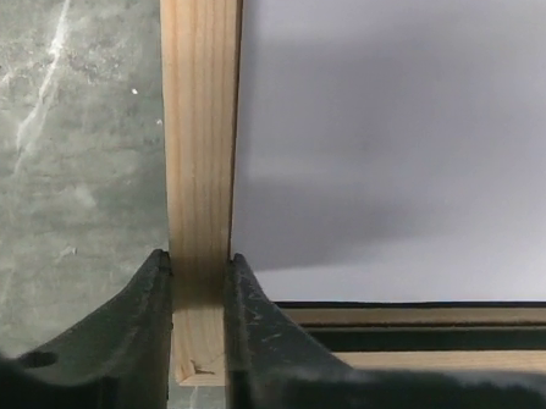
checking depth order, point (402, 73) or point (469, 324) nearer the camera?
point (402, 73)
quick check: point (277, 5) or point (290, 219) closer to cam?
point (277, 5)
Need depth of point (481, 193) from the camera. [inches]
~6.1 in
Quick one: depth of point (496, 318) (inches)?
~7.0 in
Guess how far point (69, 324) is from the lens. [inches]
~7.3 in
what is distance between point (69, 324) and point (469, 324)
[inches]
~5.4 in
